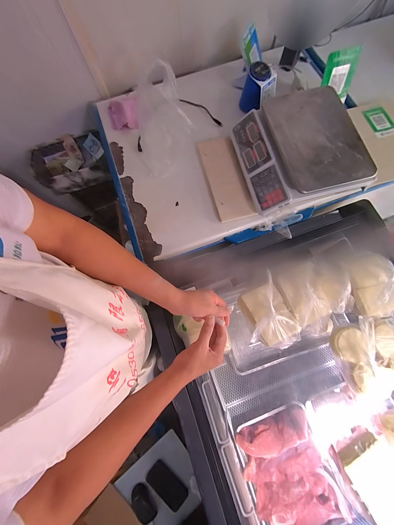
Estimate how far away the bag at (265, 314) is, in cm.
56.0
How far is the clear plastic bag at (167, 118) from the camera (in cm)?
62.8
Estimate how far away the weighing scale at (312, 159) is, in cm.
61.3
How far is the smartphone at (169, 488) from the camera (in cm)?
76.3
